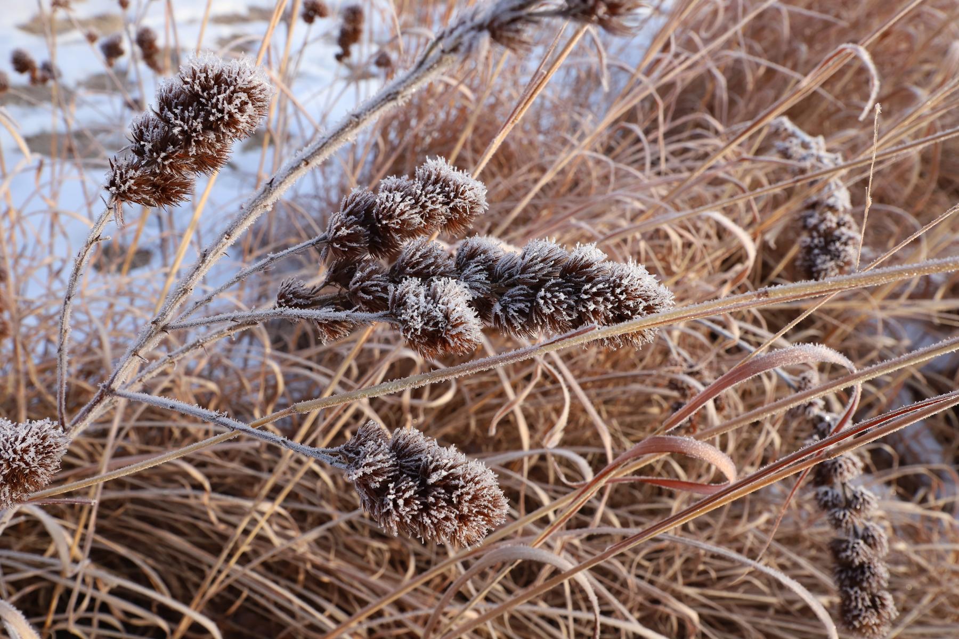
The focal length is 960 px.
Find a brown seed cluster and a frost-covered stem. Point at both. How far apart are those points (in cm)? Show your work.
Brown seed cluster: at (468, 273), depth: about 16.9 cm
Frost-covered stem: at (231, 424), depth: about 16.3 cm
Gap in the image plane: about 4.8 cm
Depth gap = 16.9 - 16.3 = 0.6 cm
Total distance = sqrt(gap in the image plane^2 + depth gap^2) = sqrt(4.8^2 + 0.6^2) = 4.8 cm
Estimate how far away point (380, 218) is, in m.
0.17
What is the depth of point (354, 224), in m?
0.17
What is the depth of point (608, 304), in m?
0.16
